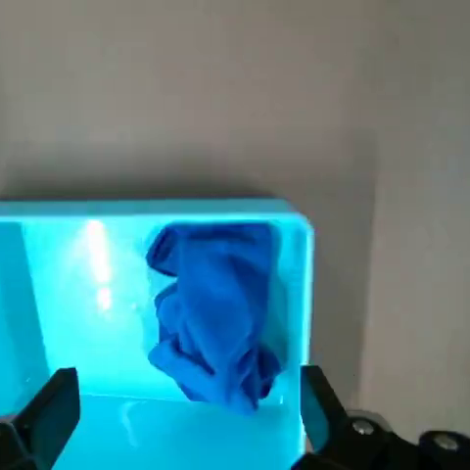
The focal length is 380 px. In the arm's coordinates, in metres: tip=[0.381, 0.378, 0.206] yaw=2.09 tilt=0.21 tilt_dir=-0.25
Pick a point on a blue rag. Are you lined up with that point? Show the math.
Blue rag: pixel (211, 313)
Going straight down, the gripper lands at: (233, 252)
Offset right in the image ≈ -0.016 m
Offset up in the image ≈ -0.047 m
Image right, in the arm's axes = (cos(yaw), sin(yaw)) = (cos(2.09), sin(2.09)) = (-0.496, 0.868)
Image up, in the arm's axes = (-sin(yaw), cos(yaw)) = (-0.868, -0.496)
Move = offset right * image right + offset up * image up = -0.016 * (-0.496, 0.868) + (-0.047) * (-0.868, -0.496) = (0.049, 0.009) m
Goal = tip + move = (0.381, 0.378) + (0.049, 0.009) = (0.430, 0.387) m
Length of the move = sqrt(0.049^2 + 0.009^2) = 0.050 m
Lined up (within 0.02 m)? 0.050 >= 0.02, so no
